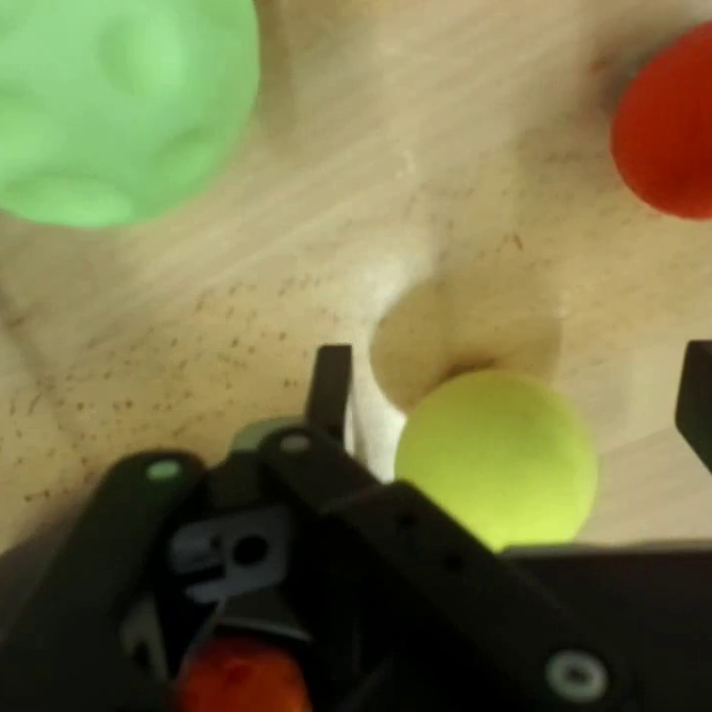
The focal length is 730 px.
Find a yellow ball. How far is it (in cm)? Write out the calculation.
Location: (496, 451)
Edge pixels: (426, 397), (587, 519)
Size in the image = sqrt((587 - 426)^2 + (519 - 397)^2) = 202 px
Actual size ≈ 5.4 cm
Depth = focal length * actual size / size in the image = 730 * 5.4 / 202 = 19.5 cm
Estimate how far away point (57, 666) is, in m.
0.074
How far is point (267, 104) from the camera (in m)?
0.173
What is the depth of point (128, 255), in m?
0.192
